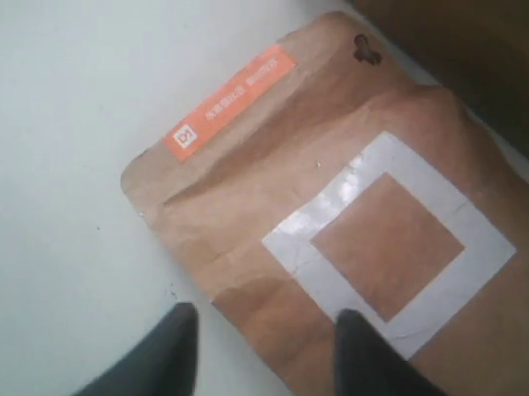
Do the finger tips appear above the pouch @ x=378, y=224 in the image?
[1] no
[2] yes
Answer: 1
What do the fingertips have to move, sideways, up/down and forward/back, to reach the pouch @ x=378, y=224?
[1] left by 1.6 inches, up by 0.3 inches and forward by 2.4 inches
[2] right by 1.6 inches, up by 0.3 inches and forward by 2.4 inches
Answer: 2
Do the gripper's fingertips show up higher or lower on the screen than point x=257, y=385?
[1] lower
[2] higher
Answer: 2
